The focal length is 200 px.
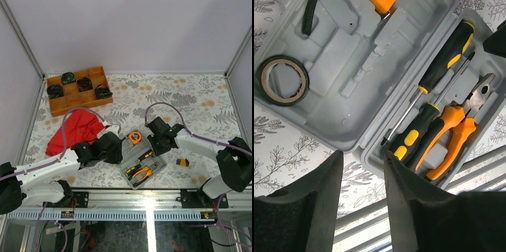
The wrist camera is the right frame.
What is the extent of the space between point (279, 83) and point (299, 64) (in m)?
0.028

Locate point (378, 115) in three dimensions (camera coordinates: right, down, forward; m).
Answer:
(-0.002, -0.010, 0.208)

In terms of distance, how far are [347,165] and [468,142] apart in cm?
15.1

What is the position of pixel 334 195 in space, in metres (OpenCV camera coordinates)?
(-0.025, 0.038, 0.108)

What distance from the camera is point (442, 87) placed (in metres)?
0.229

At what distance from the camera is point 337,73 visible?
0.625ft

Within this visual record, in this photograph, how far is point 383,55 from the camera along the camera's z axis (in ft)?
0.694

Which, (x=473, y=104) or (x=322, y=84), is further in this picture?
(x=473, y=104)

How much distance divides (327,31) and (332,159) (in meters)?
0.131

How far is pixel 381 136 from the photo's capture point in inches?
8.45

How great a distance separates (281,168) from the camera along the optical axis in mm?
210

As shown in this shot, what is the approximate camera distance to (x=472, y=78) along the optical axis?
239 mm

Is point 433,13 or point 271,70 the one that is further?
point 433,13

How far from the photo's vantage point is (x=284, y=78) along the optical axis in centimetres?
18.9

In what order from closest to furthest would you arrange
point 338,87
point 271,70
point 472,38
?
point 271,70
point 338,87
point 472,38

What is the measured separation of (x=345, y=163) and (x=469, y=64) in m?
0.180

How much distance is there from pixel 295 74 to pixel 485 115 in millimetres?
226

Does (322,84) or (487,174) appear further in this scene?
(487,174)

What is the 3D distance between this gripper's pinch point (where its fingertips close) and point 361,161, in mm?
70

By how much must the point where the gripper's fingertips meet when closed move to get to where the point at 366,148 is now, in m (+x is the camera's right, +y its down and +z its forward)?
(-0.002, 0.003, 0.063)

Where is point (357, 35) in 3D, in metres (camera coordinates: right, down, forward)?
(-0.021, -0.084, 0.189)

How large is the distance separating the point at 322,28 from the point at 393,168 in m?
0.153

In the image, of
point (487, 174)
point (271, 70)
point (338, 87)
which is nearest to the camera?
point (271, 70)

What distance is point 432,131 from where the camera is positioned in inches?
9.24

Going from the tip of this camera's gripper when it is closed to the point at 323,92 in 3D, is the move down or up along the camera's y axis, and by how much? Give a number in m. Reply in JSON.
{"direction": "up", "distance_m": 0.053}

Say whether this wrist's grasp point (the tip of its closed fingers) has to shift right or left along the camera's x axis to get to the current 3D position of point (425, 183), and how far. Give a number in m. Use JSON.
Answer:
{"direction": "right", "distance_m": 0.032}

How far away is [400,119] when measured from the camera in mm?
221
